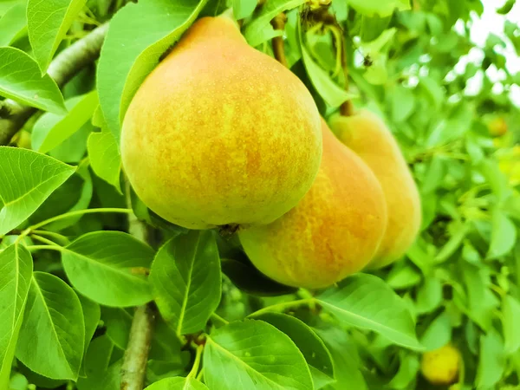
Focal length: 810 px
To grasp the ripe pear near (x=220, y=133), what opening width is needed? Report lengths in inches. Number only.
3.1
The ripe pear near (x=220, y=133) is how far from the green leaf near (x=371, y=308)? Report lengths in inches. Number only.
5.4
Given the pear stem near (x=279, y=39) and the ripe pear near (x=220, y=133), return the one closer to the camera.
ripe pear
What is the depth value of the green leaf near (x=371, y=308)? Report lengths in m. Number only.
0.386
